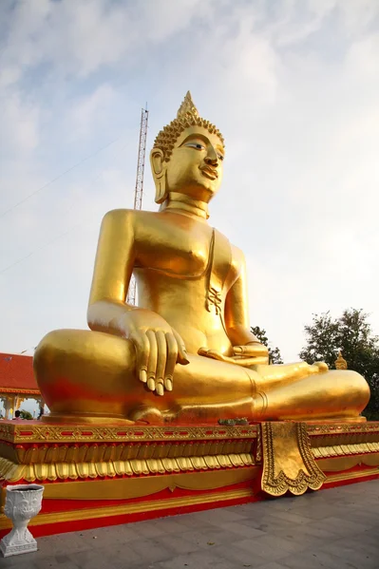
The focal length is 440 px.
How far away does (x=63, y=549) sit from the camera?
259 centimetres

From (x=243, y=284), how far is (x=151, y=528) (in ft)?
12.5

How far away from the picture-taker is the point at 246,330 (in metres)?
6.10

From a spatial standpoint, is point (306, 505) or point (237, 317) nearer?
point (306, 505)

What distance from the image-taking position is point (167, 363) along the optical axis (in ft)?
12.7

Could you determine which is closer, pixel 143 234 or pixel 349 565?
pixel 349 565

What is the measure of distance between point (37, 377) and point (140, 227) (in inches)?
86.2

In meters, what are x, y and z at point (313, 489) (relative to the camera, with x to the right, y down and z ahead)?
(1.23, 2.04, 4.38)

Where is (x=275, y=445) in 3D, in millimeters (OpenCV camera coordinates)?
(838, 1557, 4280)

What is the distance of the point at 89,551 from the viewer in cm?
256

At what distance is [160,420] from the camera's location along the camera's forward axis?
13.0 feet

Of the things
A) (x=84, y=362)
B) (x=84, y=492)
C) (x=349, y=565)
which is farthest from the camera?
(x=84, y=362)

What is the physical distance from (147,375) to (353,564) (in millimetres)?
2001

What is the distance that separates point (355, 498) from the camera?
14.0 ft

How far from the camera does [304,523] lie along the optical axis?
3277mm

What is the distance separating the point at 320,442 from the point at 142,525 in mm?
2424

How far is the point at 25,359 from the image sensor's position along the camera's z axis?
1832 cm

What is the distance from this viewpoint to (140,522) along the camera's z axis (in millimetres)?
3199

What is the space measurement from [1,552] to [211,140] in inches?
204

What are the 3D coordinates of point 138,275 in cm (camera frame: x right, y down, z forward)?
(-64, -11, 554)

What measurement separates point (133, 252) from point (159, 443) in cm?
238

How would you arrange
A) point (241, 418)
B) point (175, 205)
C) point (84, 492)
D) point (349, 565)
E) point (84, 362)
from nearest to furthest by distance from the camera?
1. point (349, 565)
2. point (84, 492)
3. point (84, 362)
4. point (241, 418)
5. point (175, 205)

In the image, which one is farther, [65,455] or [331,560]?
[65,455]
